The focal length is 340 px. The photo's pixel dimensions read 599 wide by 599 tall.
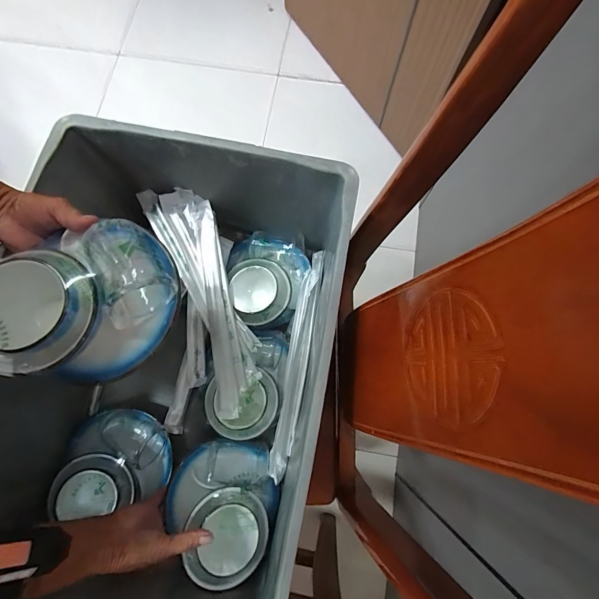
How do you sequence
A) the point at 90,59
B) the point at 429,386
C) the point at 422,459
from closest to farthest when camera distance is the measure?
the point at 429,386 < the point at 422,459 < the point at 90,59

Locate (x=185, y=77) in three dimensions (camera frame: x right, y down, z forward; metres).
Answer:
(-0.468, -0.912, 1.391)

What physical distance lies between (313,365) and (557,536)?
1.063ft

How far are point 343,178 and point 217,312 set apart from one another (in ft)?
0.827

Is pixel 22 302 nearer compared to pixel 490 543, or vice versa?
pixel 22 302

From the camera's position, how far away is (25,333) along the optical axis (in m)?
0.307

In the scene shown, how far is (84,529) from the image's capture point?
35.5cm

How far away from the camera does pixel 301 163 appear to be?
1.282 ft

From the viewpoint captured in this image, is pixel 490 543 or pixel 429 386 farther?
pixel 490 543

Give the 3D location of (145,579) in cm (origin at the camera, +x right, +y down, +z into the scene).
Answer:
(-18.1, 32.9, 39.8)

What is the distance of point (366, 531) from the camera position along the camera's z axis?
38.2cm

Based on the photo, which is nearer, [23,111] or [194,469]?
[194,469]

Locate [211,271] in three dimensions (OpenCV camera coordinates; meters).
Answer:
(-0.129, -0.041, 0.501)

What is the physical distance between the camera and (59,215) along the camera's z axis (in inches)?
12.50

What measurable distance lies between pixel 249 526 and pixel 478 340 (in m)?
0.376

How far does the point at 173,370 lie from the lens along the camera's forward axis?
559 mm

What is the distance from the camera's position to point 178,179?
0.473 meters

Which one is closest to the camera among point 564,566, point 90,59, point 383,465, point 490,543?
point 564,566

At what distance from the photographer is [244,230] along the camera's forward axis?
59.1 centimetres

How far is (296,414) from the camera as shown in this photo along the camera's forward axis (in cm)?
48.5

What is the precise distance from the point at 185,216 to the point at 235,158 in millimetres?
164

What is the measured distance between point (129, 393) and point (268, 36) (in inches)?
59.34

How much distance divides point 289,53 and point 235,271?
1251 mm
